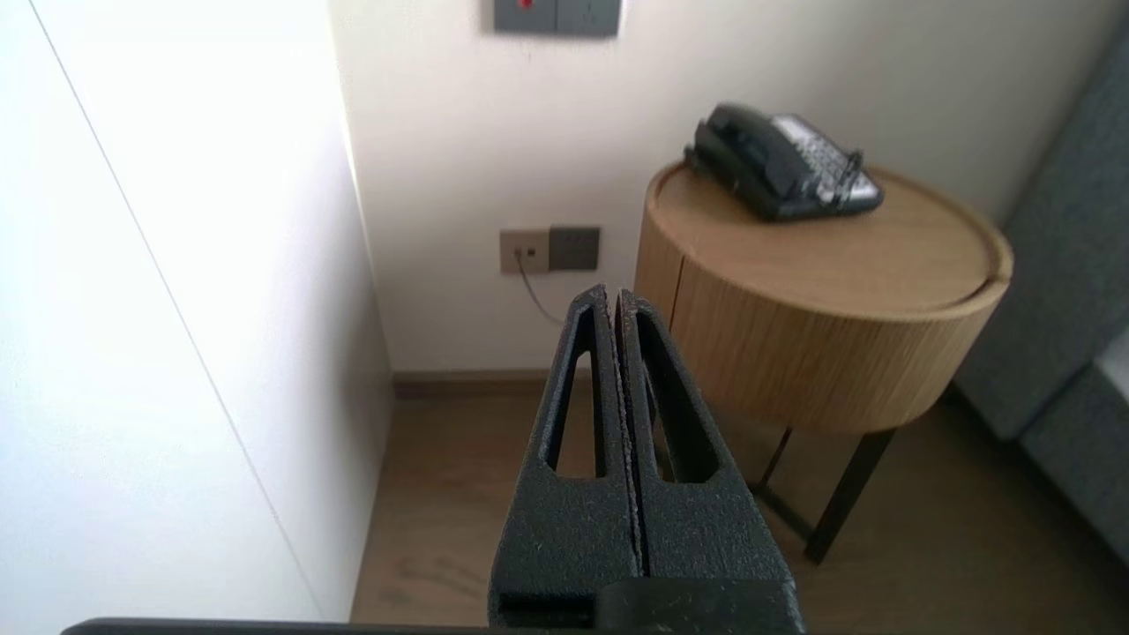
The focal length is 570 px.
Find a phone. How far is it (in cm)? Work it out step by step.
Position in the image: (773, 161)
Edge pixels: (700, 123), (862, 212)
Size in pixels = √((862 − 700)² + (212 − 123)²) = 185 px
Real size ≈ 23.2 cm
Depth = focal length × real size ÷ size in pixels = 570 × 23.2 ÷ 185 = 71.5 cm
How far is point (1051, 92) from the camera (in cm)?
91.3
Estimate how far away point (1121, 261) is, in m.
0.81
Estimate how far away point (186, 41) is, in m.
0.42
